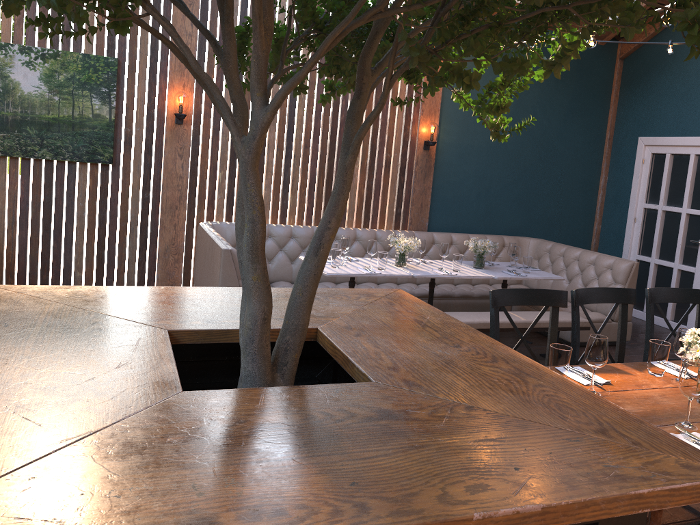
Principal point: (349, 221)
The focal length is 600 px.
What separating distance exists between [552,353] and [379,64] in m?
1.48

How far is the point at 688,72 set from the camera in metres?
6.89

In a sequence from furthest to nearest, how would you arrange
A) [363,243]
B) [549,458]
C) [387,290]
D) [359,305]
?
1. [363,243]
2. [387,290]
3. [359,305]
4. [549,458]

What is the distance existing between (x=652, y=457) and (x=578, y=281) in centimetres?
539

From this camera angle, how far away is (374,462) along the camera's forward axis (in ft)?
4.04

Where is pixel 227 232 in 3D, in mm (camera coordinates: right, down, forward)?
(-1221, 111, 6053)

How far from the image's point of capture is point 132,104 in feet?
19.0

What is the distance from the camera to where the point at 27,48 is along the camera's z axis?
537cm

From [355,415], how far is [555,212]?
687 cm

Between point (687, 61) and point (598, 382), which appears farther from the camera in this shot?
point (687, 61)

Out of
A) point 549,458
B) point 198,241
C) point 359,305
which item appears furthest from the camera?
point 198,241

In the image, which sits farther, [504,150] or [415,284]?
[504,150]

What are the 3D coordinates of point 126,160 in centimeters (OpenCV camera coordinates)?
(-215, -59, 584)

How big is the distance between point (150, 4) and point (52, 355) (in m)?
0.98

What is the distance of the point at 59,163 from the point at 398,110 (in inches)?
138

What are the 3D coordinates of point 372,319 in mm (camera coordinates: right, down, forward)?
(86, 379, 2341)

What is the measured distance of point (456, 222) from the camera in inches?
286

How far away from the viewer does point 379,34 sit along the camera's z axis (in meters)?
1.87

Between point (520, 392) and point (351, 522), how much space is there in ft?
2.73

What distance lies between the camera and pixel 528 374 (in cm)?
186

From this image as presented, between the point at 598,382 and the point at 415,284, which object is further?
the point at 415,284

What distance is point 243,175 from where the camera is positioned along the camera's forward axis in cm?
164

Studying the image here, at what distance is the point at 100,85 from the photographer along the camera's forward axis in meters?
5.61
